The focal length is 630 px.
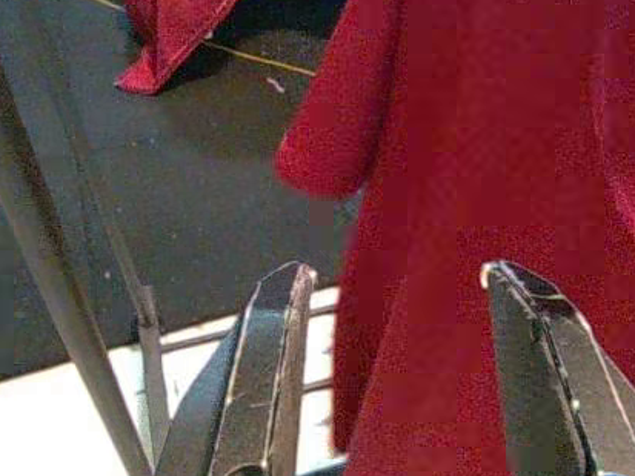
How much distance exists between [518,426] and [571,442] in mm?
20

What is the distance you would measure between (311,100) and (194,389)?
344mm

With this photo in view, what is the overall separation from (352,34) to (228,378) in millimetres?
318

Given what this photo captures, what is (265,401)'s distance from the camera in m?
0.077

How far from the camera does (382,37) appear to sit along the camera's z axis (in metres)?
0.352

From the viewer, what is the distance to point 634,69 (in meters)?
0.214

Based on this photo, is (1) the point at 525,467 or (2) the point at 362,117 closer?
(1) the point at 525,467

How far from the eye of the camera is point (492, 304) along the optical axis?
0.104 metres

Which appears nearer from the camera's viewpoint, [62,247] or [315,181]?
[62,247]

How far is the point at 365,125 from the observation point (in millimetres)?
391

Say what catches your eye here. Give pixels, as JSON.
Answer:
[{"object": "red shirt", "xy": [558, 140]}]

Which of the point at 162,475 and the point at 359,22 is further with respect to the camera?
the point at 359,22

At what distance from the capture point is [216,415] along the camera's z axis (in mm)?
76

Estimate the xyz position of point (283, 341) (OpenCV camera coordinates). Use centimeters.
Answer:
(-0.5, 1.4, 8.5)

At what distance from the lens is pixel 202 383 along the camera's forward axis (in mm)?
83

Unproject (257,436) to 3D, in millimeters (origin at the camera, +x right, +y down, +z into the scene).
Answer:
(-7, 23, 73)

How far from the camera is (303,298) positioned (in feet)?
0.331

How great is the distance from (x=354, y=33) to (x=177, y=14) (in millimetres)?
932
